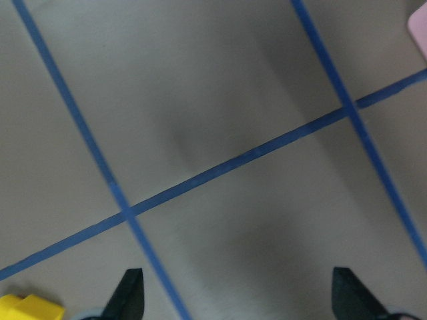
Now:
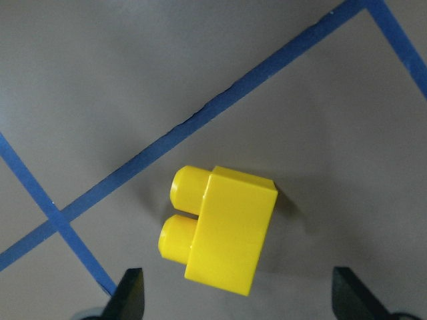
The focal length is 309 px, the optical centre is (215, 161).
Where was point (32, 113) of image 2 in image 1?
out of view
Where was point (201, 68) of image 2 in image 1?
[30, 235]
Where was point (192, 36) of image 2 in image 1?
[27, 216]
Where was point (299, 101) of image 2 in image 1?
[83, 264]
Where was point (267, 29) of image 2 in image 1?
[70, 221]
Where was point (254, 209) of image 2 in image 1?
out of view
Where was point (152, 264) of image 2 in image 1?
out of view
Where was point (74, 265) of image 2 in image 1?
out of view
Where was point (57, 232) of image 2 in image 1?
out of view
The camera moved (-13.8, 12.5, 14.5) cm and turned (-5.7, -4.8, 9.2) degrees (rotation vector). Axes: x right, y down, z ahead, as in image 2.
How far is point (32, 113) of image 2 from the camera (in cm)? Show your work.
Match in image 1: out of view, so can't triangulate
Estimated depth ≈ 19.8 cm
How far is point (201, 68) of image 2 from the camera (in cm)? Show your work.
Match in image 1: (30, 235)
Lens distortion: small
Without the rotation = (30, 235) rotated by (5.7, 4.8, -9.2) degrees = (78, 225)
Shift in y = 225 - 68 = 157 px
Pixels from centre = 225 - 161 = 64 px
Depth = (focal length * move down - pixels from centre * move ahead) / shift = (309 * 12.5 - 64 * 14.5) / 157 = (3862.5 - 928) / 157 = 2934.5 / 157 = 18.7 cm
